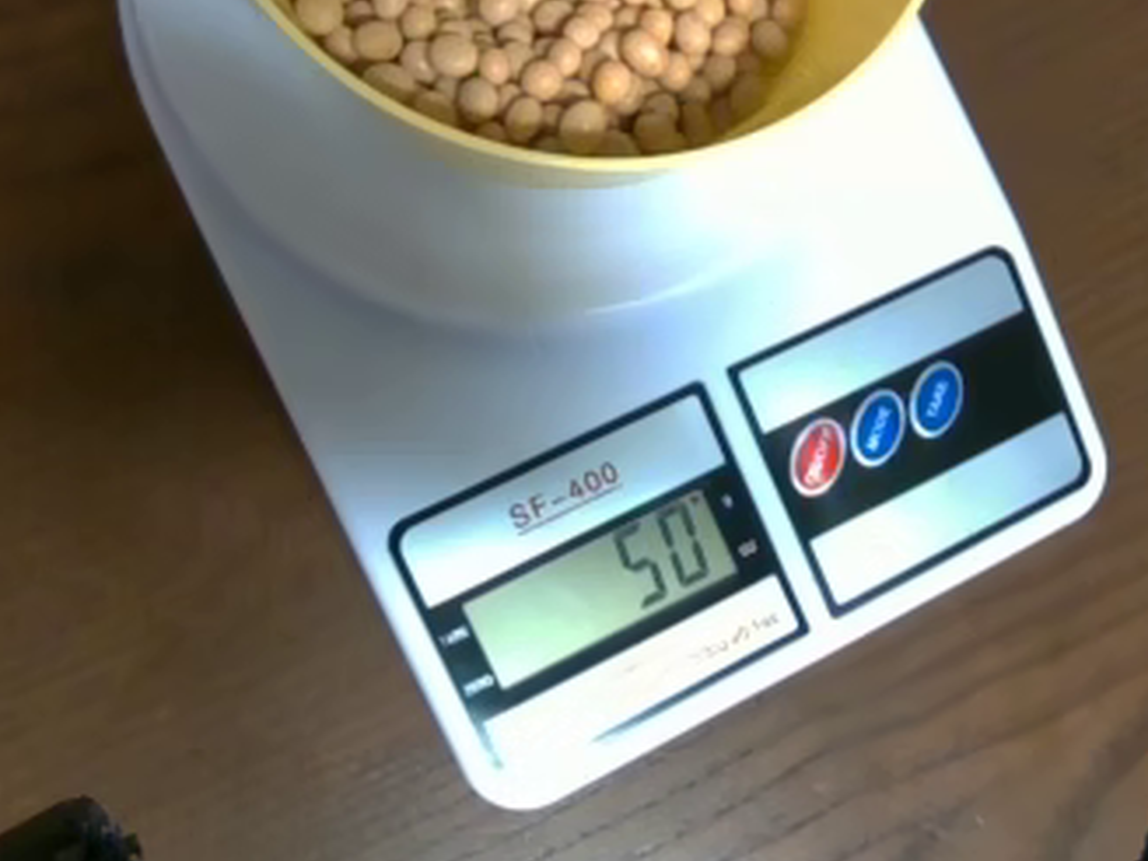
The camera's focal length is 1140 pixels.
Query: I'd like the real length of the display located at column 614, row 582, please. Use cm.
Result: 5.1 cm, roughly.
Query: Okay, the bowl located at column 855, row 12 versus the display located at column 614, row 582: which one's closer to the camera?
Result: It looks like the bowl is nearer.
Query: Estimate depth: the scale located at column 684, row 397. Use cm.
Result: Approximately 22.5 cm.
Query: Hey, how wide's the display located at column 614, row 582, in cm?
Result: I'd say 1.8 cm.
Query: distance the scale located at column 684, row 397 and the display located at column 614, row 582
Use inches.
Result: Estimated: 1.5 in.
